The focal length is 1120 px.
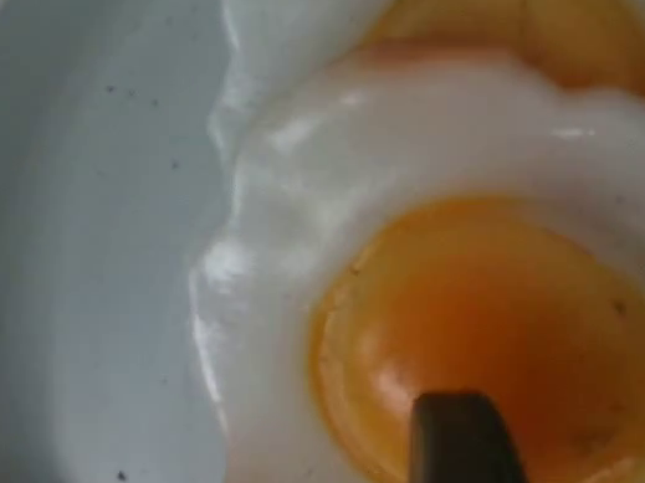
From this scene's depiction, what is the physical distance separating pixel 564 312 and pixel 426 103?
0.029 meters

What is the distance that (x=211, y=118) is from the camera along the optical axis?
6.15 inches

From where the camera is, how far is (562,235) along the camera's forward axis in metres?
0.133

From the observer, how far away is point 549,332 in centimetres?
13.0

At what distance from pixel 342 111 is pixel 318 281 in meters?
0.021

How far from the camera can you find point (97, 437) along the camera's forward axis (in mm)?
176

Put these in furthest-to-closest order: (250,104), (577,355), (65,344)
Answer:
(65,344) > (250,104) > (577,355)

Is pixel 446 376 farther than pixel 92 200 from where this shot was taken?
No

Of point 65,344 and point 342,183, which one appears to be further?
point 65,344

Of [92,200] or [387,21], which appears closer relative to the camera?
[387,21]

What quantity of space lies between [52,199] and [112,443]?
0.040 m

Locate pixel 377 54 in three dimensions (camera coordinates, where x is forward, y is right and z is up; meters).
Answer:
(0.138, 0.007, 0.023)

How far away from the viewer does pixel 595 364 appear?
130mm

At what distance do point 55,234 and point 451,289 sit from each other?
0.068m

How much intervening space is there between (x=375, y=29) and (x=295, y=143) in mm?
19

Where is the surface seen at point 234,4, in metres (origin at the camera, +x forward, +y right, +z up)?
(0.150, -0.012, 0.032)

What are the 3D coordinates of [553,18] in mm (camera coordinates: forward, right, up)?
(137, 27, 27)

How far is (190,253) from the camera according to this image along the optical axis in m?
0.166

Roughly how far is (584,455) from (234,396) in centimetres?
4.4

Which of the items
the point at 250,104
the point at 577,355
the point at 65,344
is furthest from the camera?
the point at 65,344

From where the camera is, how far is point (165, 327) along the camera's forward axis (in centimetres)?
16.9

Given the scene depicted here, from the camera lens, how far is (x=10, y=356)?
0.175m

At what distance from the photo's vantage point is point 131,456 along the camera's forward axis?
17.5 cm
